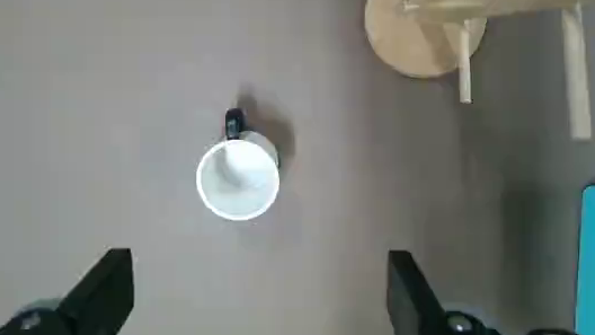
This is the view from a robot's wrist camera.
What's the lateral misalignment of the white mug at (237,173) relative to the jaws?
1. 6.4 cm to the right 2. 6.4 cm to the left
Answer:
2
If we only count the gripper's forward direction, how far is the white mug at (237,173) from the fingertips?
1. 173.4 cm 2. 42.1 cm 3. 20.7 cm 4. 85.4 cm
Answer:
2
